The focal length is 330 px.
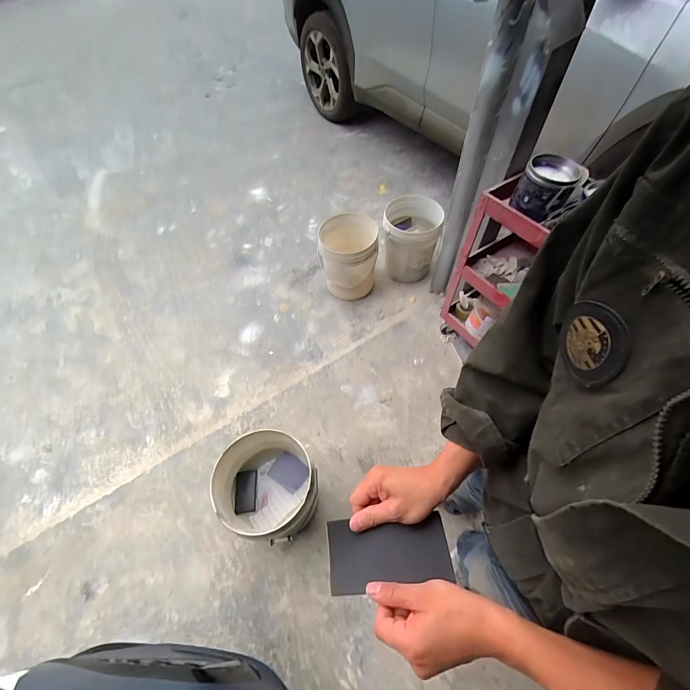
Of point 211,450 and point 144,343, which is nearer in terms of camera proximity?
point 211,450

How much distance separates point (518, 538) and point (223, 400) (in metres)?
1.344

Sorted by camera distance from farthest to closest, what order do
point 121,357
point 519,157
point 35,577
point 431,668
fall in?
point 121,357, point 35,577, point 519,157, point 431,668

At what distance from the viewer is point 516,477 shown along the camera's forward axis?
0.416m

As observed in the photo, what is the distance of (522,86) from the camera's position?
0.900m

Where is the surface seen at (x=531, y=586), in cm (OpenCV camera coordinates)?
(21.1, 27.2, 37.7)

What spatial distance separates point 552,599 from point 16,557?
5.492 ft

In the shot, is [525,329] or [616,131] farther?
[616,131]

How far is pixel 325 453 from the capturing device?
1.353 meters

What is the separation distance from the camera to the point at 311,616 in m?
1.093

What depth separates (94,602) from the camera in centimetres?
111.6

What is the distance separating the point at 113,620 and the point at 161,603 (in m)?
0.154

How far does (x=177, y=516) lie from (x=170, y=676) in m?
0.638

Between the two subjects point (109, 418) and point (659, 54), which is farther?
point (109, 418)

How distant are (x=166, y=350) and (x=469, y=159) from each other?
150.4 cm

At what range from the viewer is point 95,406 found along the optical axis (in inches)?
57.70

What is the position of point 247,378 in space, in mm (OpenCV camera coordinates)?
(-453, 155, 1553)

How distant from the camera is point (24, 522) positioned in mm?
1247

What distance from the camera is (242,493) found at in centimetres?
112.2

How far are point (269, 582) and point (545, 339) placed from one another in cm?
121.7

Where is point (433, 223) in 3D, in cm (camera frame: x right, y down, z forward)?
(45.8, -63.2, 173.4)

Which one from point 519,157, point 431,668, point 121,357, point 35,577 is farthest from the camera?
point 121,357

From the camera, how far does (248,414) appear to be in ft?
4.852
